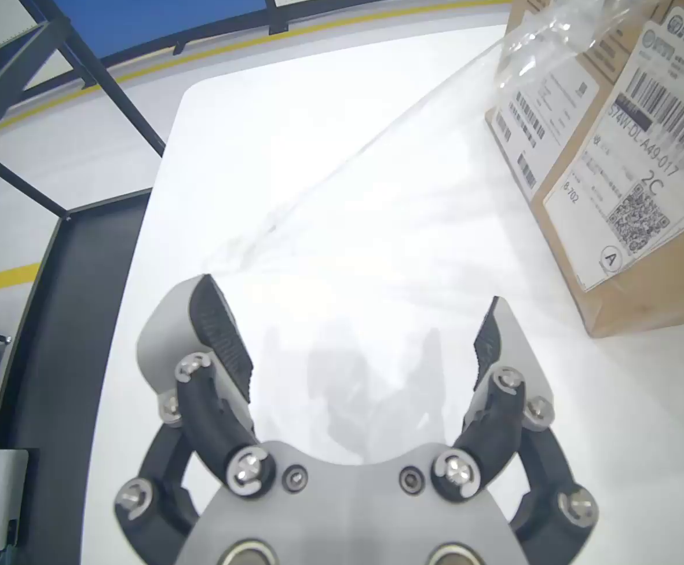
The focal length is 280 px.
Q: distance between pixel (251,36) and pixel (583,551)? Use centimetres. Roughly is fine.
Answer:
Around 262 centimetres
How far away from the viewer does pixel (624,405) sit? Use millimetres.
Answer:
Around 151 millimetres
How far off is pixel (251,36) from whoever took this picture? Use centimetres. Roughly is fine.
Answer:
Around 184 centimetres
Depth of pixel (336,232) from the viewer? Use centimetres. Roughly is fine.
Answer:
Around 24 centimetres
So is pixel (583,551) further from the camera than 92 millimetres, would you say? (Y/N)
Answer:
Y
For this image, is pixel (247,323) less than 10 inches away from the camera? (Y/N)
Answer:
Y
